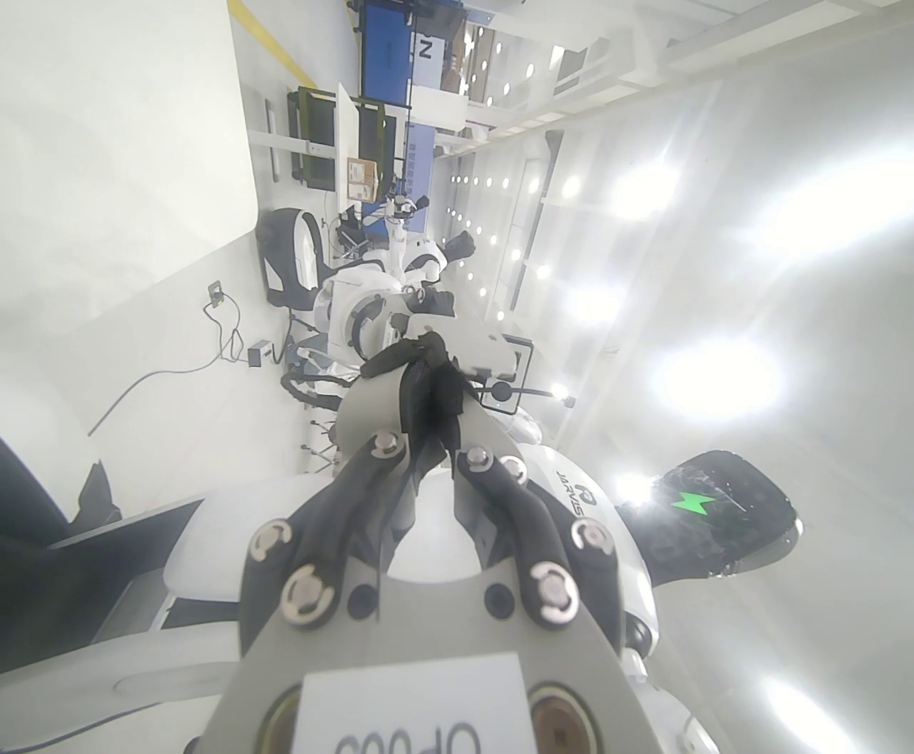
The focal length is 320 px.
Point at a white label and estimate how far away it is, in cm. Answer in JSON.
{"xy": [465, 705], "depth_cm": 4.9}
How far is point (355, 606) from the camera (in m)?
0.061
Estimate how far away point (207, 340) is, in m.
1.627
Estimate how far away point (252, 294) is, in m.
2.090
